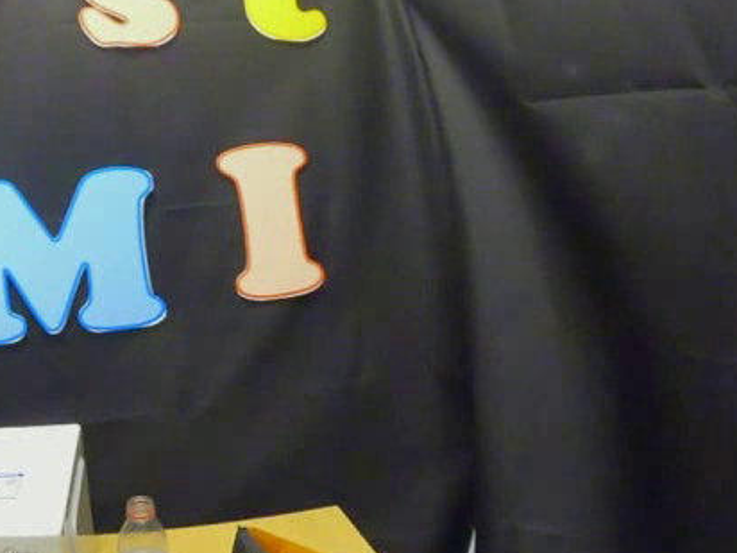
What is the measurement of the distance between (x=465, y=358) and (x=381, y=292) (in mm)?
212

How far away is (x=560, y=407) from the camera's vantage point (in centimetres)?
91.8

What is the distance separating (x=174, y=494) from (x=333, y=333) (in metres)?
0.43

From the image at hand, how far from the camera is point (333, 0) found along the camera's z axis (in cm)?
109.4

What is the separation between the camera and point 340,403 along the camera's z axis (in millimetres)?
1037

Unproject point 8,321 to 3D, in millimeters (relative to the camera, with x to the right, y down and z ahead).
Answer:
(-550, 79, 754)

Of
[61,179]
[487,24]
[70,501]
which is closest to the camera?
[70,501]

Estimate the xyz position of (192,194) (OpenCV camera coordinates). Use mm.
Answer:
(-287, -157, 917)

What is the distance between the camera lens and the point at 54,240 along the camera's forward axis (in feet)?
2.61

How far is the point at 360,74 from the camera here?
3.613 feet

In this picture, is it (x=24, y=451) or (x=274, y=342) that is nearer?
(x=24, y=451)

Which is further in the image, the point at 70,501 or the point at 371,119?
the point at 371,119

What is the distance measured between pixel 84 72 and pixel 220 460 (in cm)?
79.9

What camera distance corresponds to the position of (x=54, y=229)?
796mm

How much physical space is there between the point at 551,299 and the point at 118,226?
2.424 feet

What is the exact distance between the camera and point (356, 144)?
3.554ft

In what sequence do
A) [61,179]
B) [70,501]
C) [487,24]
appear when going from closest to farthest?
[70,501] → [61,179] → [487,24]

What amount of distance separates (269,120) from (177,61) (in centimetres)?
20.1

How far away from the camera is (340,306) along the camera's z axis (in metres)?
1.04

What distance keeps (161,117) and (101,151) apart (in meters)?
0.13

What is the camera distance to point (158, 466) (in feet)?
2.87

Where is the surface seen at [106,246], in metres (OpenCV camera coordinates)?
(-0.412, -0.058, 0.840)
